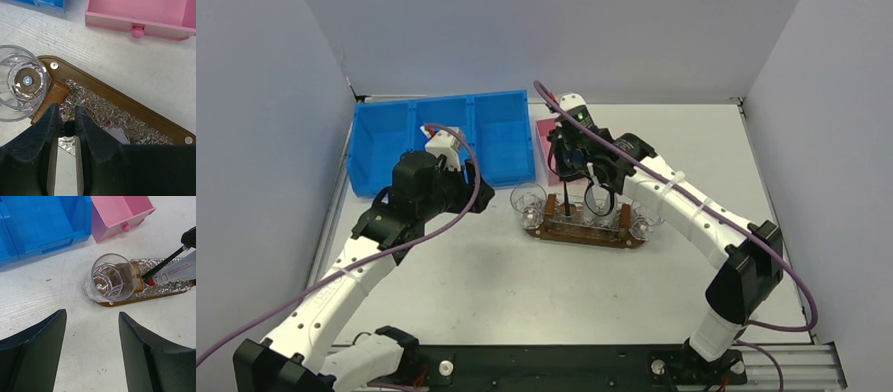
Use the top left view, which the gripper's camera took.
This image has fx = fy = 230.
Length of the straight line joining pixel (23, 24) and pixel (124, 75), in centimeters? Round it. about 18 centimeters
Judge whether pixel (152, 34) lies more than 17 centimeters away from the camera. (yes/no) yes
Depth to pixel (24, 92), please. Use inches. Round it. about 12 inches
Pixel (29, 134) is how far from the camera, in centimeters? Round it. about 9 centimeters
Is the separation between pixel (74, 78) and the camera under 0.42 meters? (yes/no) yes
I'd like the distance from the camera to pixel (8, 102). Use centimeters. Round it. about 28 centimeters
